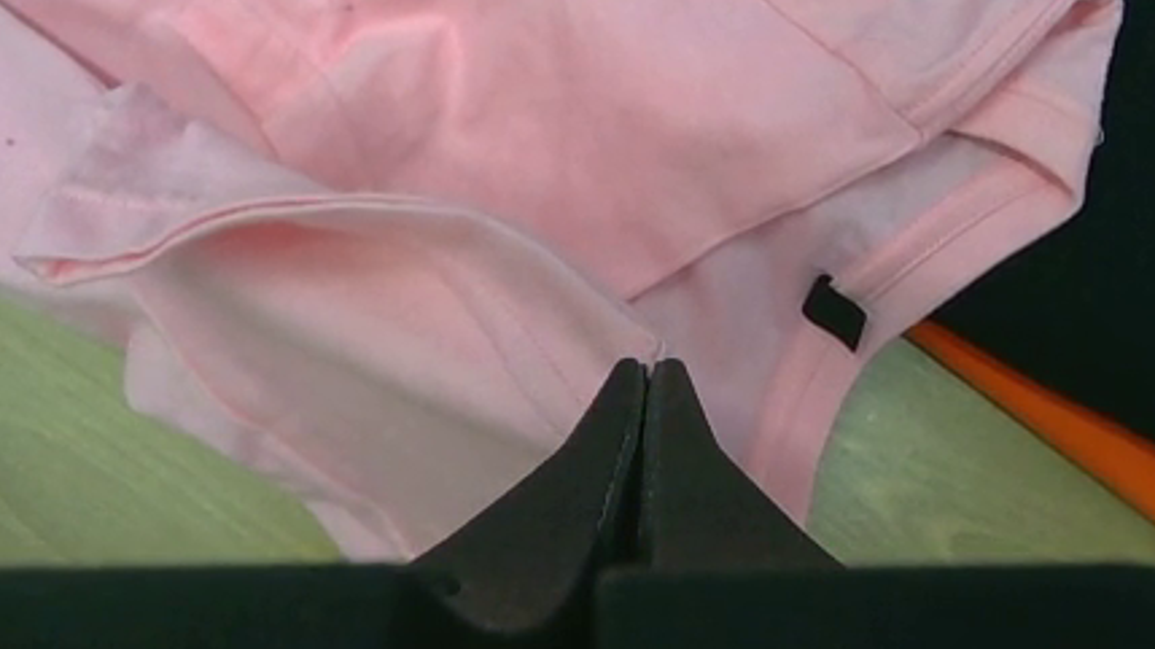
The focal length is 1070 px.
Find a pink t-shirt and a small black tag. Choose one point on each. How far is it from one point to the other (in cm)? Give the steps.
Pink t-shirt: pixel (502, 65), depth ≈ 31.9 cm
Small black tag: pixel (830, 308), depth ≈ 29.7 cm
Difference across the image ≈ 11.9 cm
Depth difference = 31.9 - 29.7 = 2.2 cm
Straight-line distance = sqrt(difference across the image^2 + depth difference^2) = sqrt(11.9^2 + 2.2^2) = 12.1 cm
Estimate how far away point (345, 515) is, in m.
0.294
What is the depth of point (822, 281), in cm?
29.6
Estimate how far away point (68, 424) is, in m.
0.323
